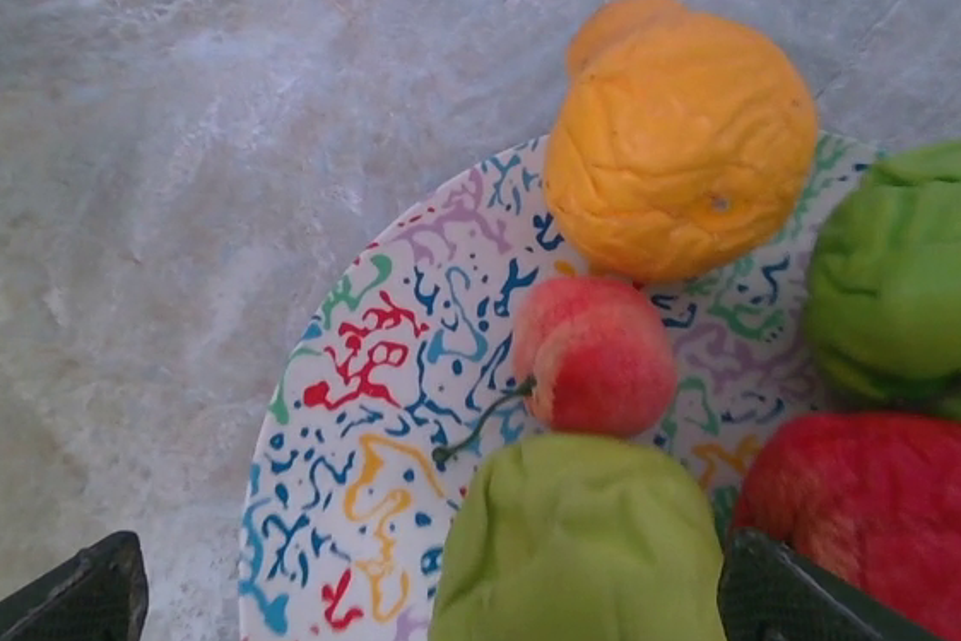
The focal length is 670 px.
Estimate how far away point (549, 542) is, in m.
0.121
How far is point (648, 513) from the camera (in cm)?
11.9
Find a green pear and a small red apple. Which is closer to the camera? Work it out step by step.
Green pear: pixel (585, 593), depth ≈ 11.3 cm
Small red apple: pixel (602, 359), depth ≈ 15.0 cm
Depths: 11.3 < 15.0
Answer: green pear
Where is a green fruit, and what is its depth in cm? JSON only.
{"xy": [893, 277], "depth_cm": 14.2}
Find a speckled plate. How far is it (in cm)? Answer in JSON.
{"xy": [380, 424], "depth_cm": 18.8}
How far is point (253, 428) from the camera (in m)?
0.196
